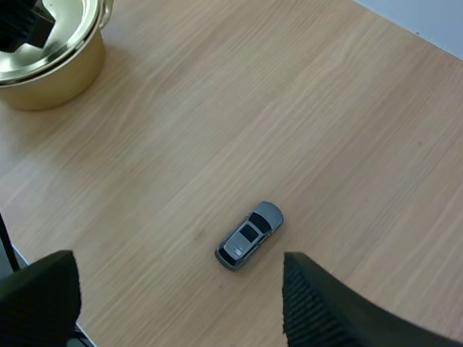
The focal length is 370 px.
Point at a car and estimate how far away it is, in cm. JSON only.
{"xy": [235, 249], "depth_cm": 30.1}
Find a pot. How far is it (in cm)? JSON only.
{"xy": [32, 79], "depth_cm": 32.6}
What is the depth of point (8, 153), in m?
0.37
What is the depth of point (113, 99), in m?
0.40
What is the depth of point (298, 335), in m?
0.10
